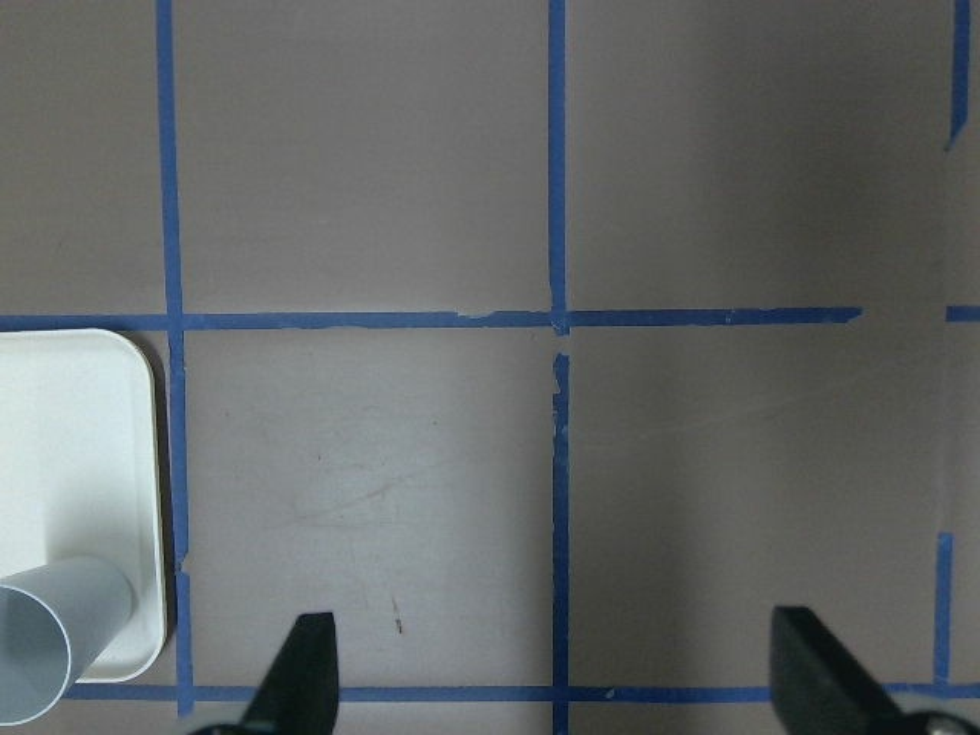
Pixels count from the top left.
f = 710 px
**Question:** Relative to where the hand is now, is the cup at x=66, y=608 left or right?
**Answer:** Left.

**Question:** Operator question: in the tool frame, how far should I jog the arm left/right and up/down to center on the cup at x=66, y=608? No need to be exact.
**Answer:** Left: 0.24 m and down: 0.09 m.

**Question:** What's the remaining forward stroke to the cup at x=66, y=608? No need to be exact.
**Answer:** Approximately 0.21 m.

